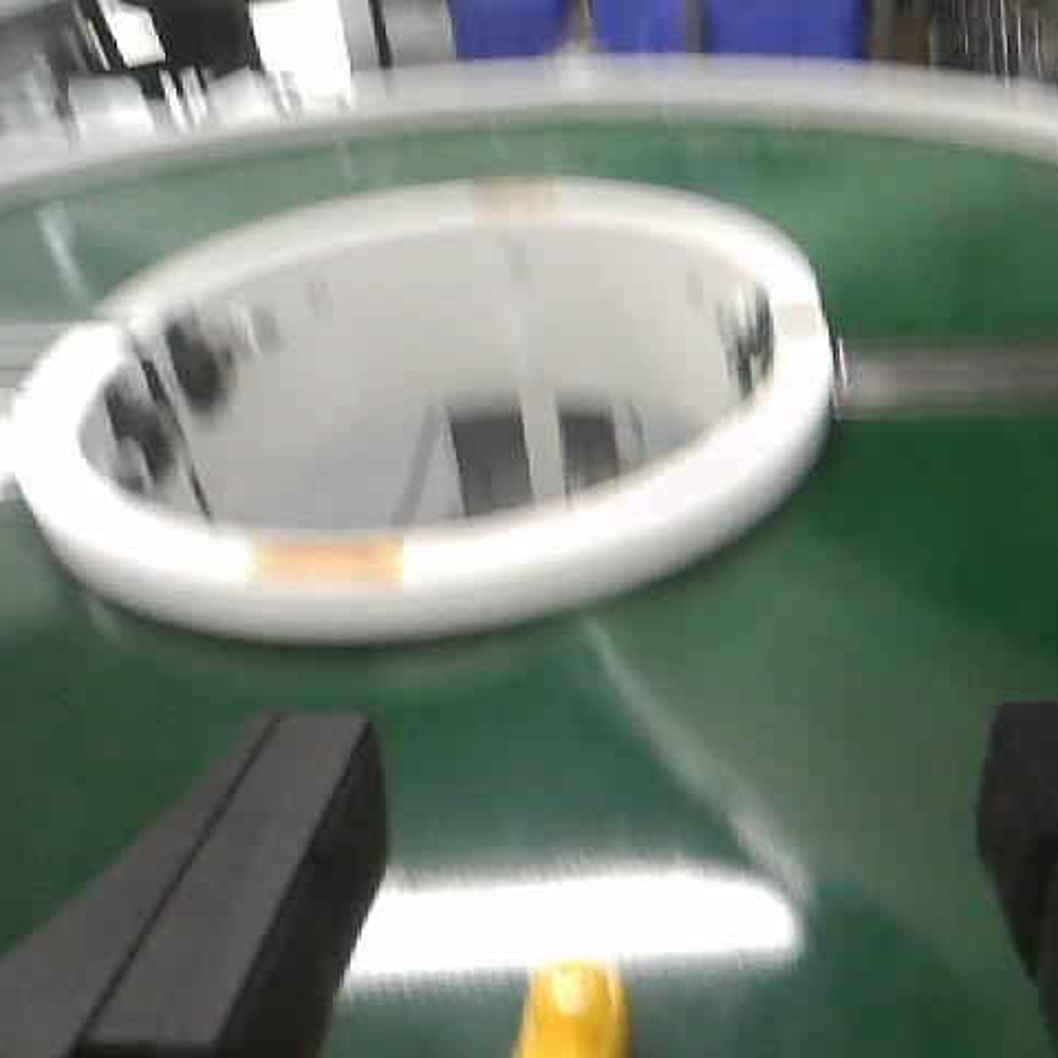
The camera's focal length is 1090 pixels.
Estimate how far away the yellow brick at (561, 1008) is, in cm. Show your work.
Real span ~ 3.6 cm
Endpoints: (523, 1008), (627, 1008)
Apparent span = 627 - 523 = 104 px
Distance = focal length * real span / apparent span = 1090 * 3.6 / 104 = 37.7 cm
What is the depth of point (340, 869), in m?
0.109
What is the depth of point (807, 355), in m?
0.786
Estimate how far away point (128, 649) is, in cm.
60.5
